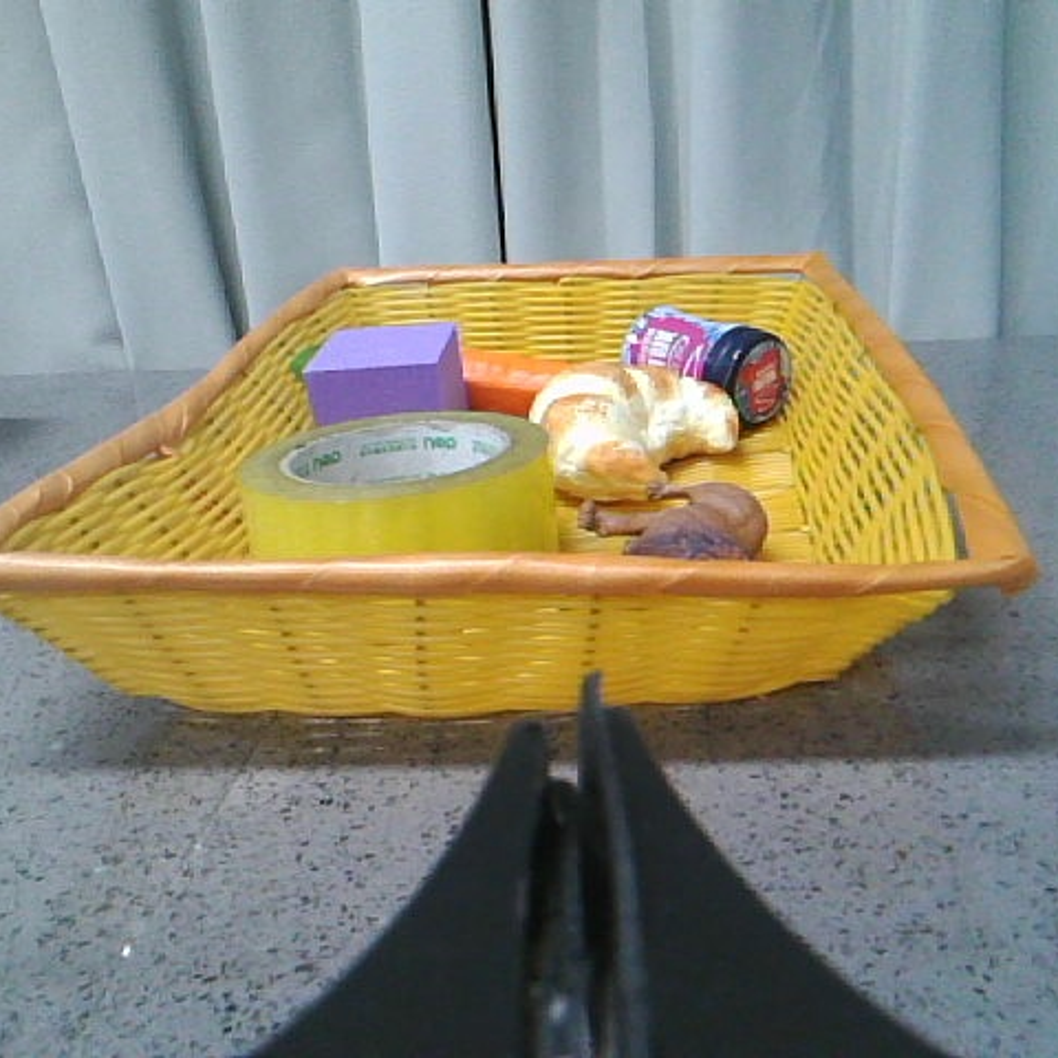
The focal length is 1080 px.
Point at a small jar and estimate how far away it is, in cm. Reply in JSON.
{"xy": [713, 360], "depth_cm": 51.6}
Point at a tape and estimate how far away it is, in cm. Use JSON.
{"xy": [400, 488], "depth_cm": 34.6}
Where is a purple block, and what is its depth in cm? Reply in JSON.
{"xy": [386, 371], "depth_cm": 47.0}
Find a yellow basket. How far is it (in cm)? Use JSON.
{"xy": [474, 629], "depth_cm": 28.6}
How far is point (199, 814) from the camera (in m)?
0.29
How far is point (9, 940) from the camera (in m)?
0.25
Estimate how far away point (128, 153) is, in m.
0.74
